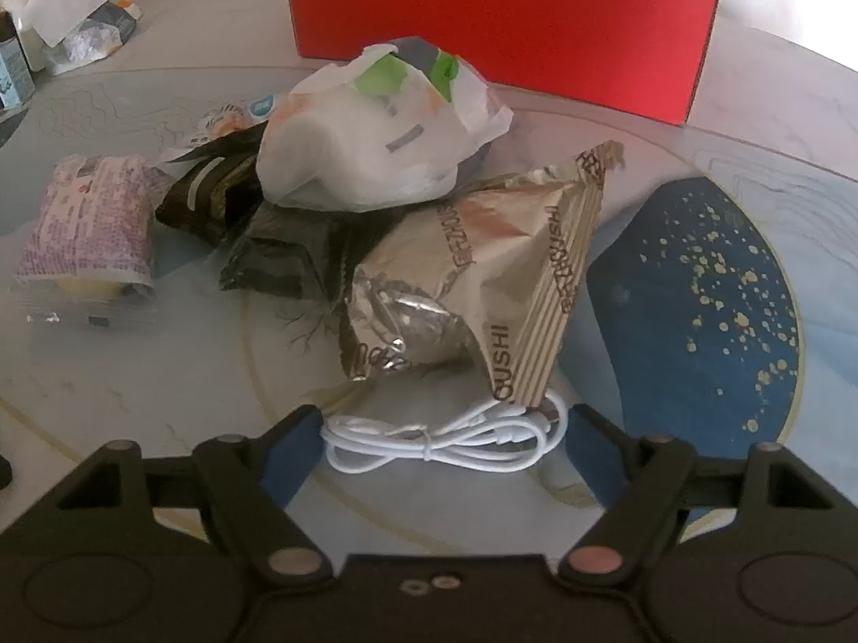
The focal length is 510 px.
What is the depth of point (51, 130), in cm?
29.6
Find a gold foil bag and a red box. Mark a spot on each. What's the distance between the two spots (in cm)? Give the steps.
Gold foil bag: at (479, 271), depth ≈ 14.0 cm
Red box: at (600, 10), depth ≈ 22.8 cm
Offset in the image plane ≈ 16.1 cm
Depth offset = 22.8 - 14.0 = 8.8 cm
Total distance = sqrt(offset in the image plane^2 + depth offset^2) = sqrt(16.1^2 + 8.8^2) = 18.3 cm
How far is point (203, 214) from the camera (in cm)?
18.6
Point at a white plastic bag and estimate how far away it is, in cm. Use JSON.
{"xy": [380, 130], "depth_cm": 16.3}
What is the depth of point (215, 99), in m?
0.29
